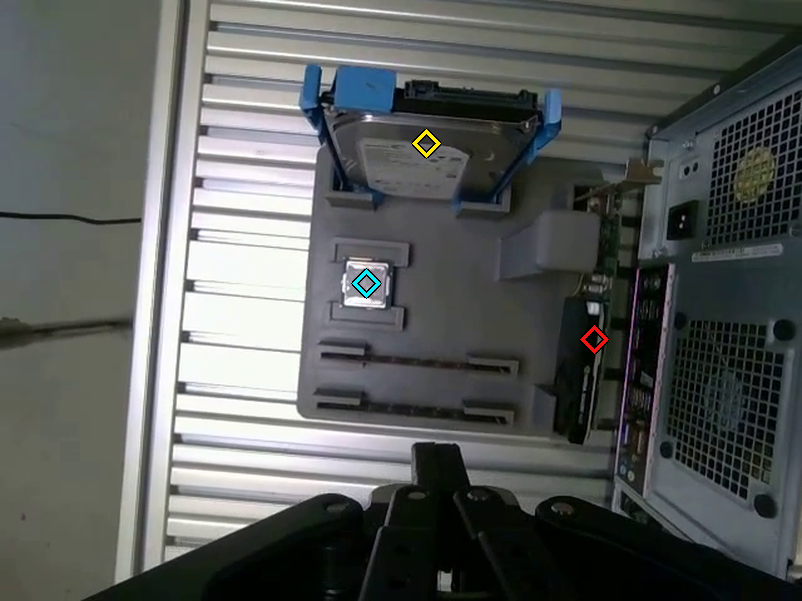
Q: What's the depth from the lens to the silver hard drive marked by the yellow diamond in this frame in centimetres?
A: 24.9 centimeters
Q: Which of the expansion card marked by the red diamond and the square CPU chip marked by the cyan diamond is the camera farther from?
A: the square CPU chip
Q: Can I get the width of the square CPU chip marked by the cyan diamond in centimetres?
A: 3.5 centimeters
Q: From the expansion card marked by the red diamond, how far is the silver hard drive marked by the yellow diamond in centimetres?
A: 15.4 centimeters
